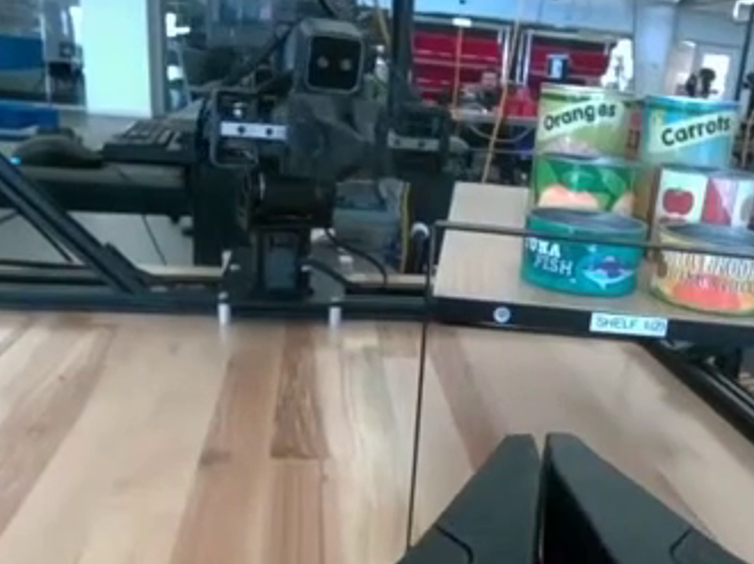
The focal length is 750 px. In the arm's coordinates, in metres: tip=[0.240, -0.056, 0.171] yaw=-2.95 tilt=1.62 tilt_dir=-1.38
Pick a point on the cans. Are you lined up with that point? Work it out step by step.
Cans: pixel (698, 199)
Spot straight below the gripper: below the image
Offset right in the image ≈ 0.123 m
Offset up in the image ≈ 0.344 m
Image right, in the arm's axes = (cos(yaw), sin(yaw)) = (cos(-2.95), sin(-2.95)) = (-0.982, -0.190)
Image up, in the arm's axes = (-sin(yaw), cos(yaw)) = (0.190, -0.982)
Move = offset right × image right + offset up × image up = 0.123 × (-0.982, -0.190) + 0.344 × (0.190, -0.982) = (-0.055, -0.361) m
Goal = tip + move = (0.240, -0.056) + (-0.055, -0.361) = (0.185, -0.417) m
Length of the move = √((-0.055)² + (-0.361)²) = 0.365 m
Lined up (within 0.02 m)? 0.365 ≥ 0.02, so no
